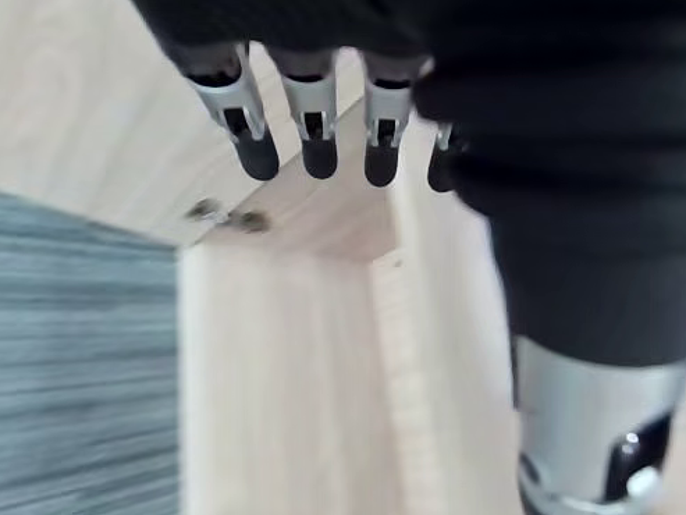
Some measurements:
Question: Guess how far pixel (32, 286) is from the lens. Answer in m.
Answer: 0.546 meters

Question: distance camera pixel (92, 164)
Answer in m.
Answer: 0.461 meters

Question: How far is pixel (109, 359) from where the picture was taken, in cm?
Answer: 56.8 centimeters

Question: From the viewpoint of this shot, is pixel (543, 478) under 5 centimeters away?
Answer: nope

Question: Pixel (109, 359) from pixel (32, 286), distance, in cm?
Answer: 12.4 centimeters

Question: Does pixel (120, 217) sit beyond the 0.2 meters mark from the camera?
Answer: yep

